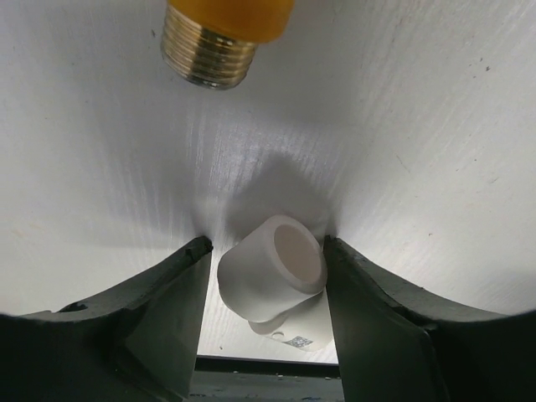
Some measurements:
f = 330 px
Q1. If objects in the photo were listed from top to bottom, which of the short white pipe fitting at (272, 268) or the orange faucet at (213, 43) would come earlier?
A1. the orange faucet

Q2. If pixel rows were numbered from the bottom of the photo upward, which of the short white pipe fitting at (272, 268) or the orange faucet at (213, 43) would sit on a higher-numbered row?
A2. the orange faucet

